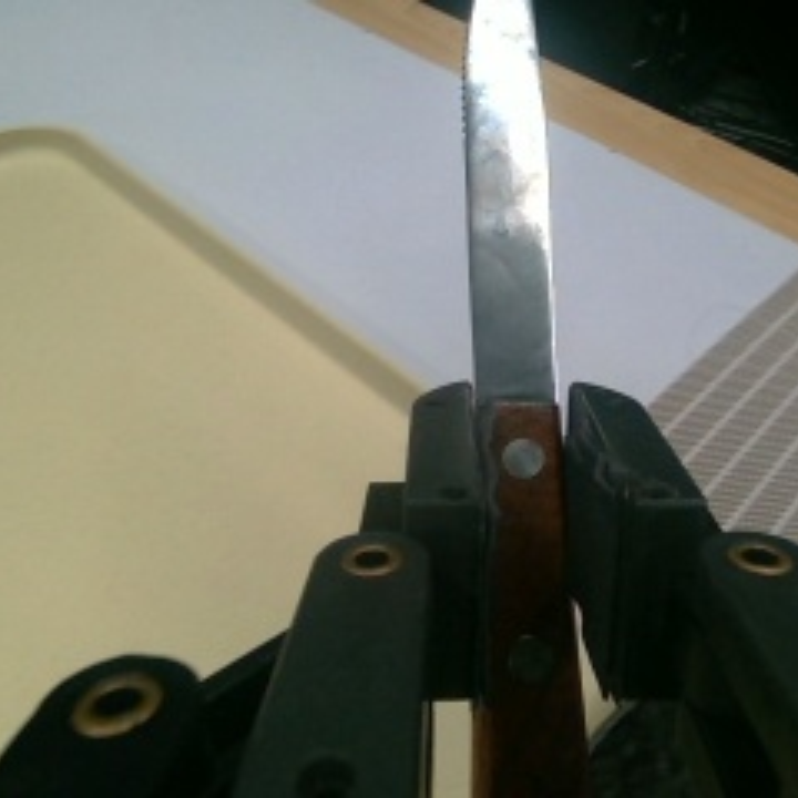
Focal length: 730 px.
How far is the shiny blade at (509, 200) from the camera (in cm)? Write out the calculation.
True size ≈ 1.1 cm
Endpoints: (469, 203), (546, 199)
Apparent size = √((546 − 469)² + (203 − 199)²) = 77 px
Distance from the camera = focal length × true size ÷ apparent size = 730 × 1.1 ÷ 77 = 10.4 cm
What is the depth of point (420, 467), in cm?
8.3
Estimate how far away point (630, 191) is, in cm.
37.2
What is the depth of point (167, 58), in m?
0.433
